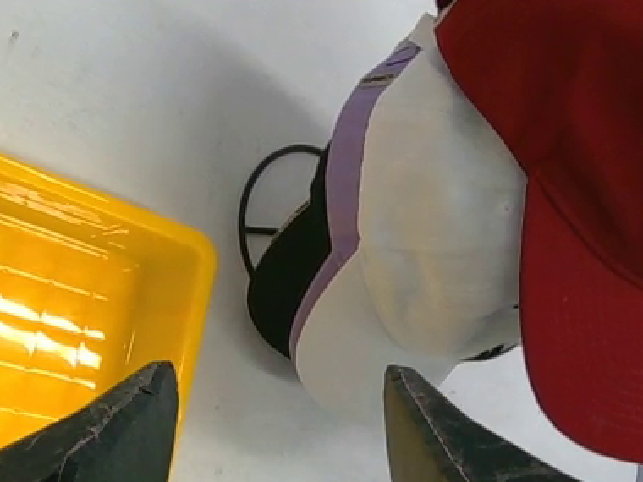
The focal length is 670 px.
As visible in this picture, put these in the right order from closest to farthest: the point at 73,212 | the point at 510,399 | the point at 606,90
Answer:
the point at 606,90
the point at 73,212
the point at 510,399

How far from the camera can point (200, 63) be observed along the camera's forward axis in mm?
497

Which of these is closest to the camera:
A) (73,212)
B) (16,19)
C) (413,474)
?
(413,474)

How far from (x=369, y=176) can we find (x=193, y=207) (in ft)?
0.559

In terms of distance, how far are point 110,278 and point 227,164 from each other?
0.419 feet

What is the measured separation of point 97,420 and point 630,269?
25.7 centimetres

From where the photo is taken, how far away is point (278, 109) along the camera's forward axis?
54.0cm

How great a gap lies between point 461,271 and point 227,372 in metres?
0.213

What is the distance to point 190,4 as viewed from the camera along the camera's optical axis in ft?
1.630

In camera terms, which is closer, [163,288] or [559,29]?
[559,29]

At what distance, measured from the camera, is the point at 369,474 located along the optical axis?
1.817 ft

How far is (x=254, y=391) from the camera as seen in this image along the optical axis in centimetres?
48.9

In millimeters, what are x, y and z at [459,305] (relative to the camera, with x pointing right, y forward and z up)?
(71, 345, -34)

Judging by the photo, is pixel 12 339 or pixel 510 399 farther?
pixel 510 399

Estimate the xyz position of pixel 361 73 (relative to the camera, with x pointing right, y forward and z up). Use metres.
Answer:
(0.035, 0.610, 0.148)

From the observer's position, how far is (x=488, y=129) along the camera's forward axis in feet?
1.037

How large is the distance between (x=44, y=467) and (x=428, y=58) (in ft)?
0.964

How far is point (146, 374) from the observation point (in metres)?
0.131

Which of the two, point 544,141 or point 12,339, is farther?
point 12,339

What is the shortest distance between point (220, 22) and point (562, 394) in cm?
36.9

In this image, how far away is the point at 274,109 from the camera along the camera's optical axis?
1.764ft

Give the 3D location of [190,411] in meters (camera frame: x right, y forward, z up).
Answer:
(-0.091, 0.451, -0.119)

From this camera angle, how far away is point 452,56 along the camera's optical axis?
317mm
